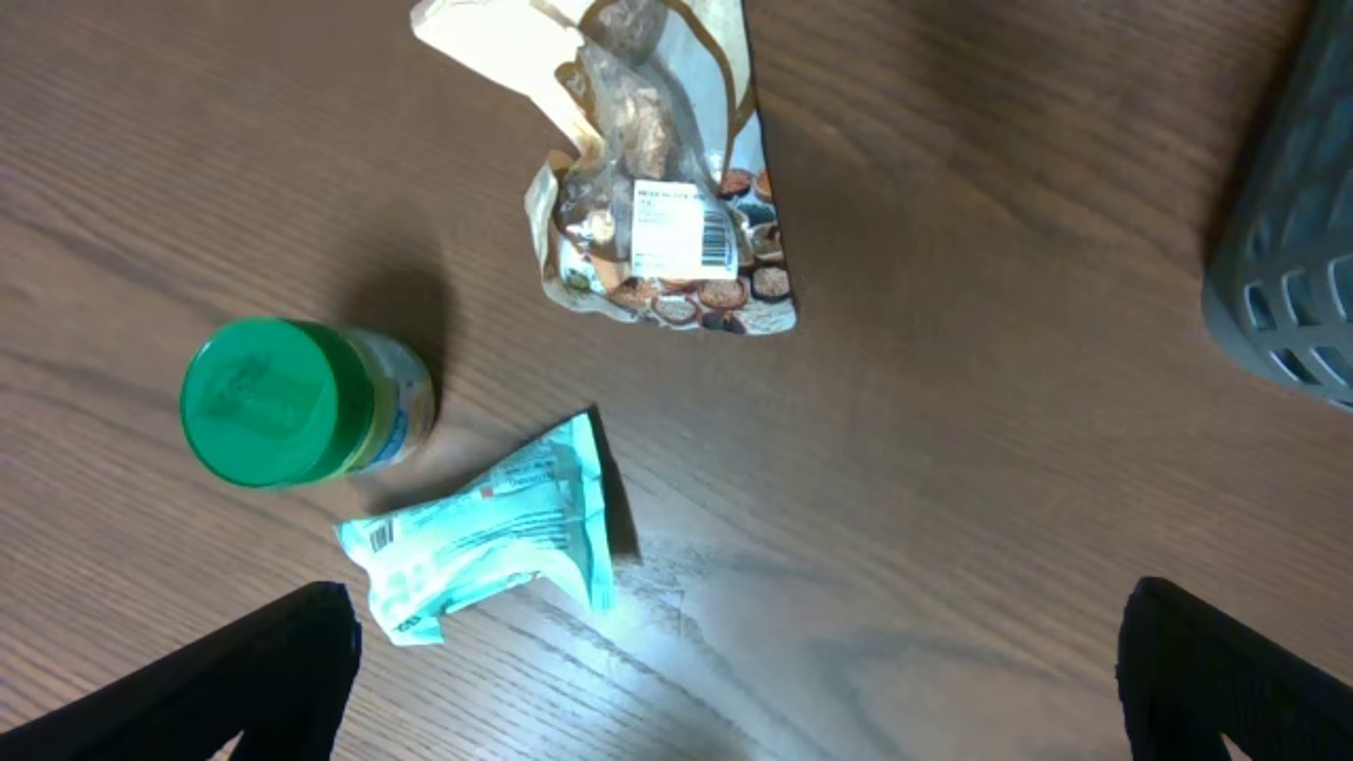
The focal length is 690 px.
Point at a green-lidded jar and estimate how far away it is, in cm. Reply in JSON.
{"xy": [307, 400], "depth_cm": 25.5}
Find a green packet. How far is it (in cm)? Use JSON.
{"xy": [514, 529], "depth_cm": 28.7}
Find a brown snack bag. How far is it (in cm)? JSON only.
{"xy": [656, 220], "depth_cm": 29.4}
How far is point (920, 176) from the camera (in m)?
0.32
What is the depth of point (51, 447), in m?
0.36
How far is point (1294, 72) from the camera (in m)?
0.30
